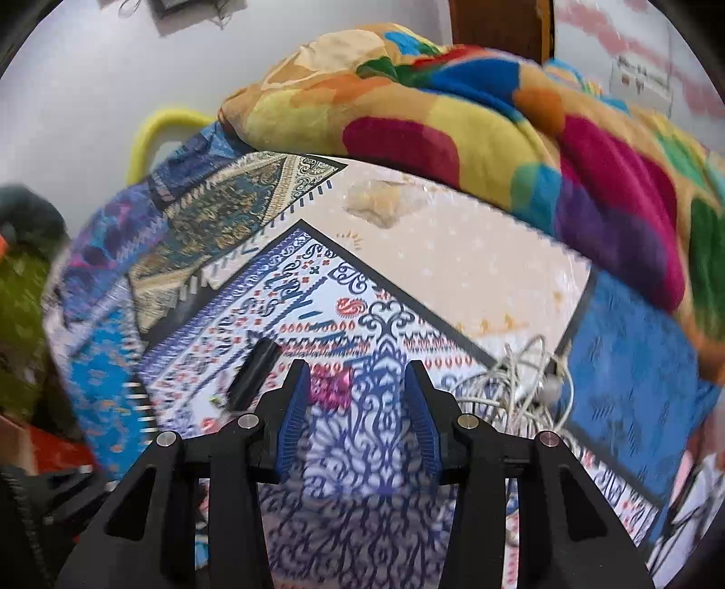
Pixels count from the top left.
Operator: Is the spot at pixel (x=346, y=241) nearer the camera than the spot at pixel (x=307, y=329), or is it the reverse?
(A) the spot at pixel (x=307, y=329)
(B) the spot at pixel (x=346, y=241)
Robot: (A) the spot at pixel (x=307, y=329)
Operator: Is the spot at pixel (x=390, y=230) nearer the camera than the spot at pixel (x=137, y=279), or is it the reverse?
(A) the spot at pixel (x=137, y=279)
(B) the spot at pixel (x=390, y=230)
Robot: (B) the spot at pixel (x=390, y=230)
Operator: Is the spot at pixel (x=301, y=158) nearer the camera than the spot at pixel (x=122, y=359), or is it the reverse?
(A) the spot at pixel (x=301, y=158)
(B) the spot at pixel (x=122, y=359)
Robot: (B) the spot at pixel (x=122, y=359)
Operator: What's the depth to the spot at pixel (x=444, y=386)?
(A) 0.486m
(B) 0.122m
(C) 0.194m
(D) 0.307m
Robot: (B) 0.122m
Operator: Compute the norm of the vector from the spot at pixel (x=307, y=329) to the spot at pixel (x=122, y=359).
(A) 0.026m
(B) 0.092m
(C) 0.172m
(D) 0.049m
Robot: (C) 0.172m
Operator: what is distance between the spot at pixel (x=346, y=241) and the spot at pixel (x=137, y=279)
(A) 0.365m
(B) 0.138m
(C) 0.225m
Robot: (C) 0.225m
